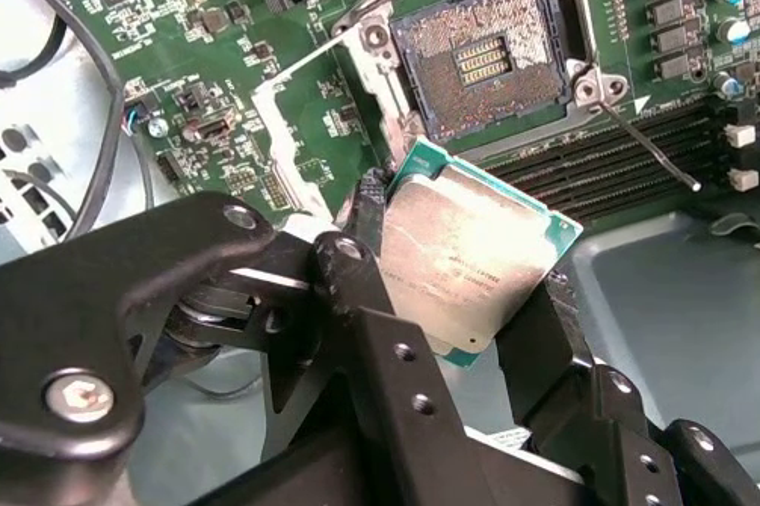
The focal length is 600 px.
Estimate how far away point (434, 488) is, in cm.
6.8
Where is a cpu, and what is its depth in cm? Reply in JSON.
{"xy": [475, 240], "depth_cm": 14.7}
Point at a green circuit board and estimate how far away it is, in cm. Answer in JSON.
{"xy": [191, 67], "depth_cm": 23.5}
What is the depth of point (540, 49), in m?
0.227
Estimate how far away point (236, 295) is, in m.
0.110
